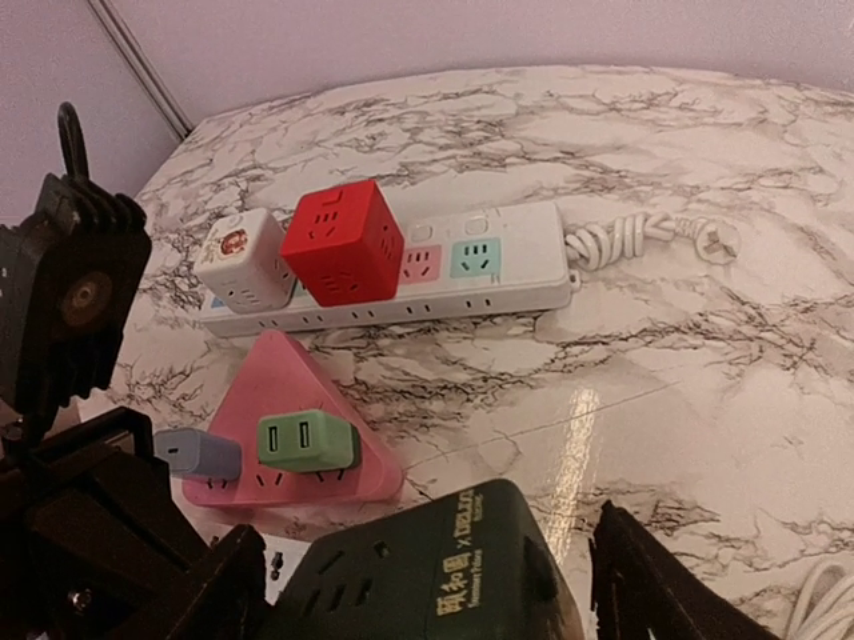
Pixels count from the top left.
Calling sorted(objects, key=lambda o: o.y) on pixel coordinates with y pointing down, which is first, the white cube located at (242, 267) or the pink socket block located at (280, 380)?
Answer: the white cube
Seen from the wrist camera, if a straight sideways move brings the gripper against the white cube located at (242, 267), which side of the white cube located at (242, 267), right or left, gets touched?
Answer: right
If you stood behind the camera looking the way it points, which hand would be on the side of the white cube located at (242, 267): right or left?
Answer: left
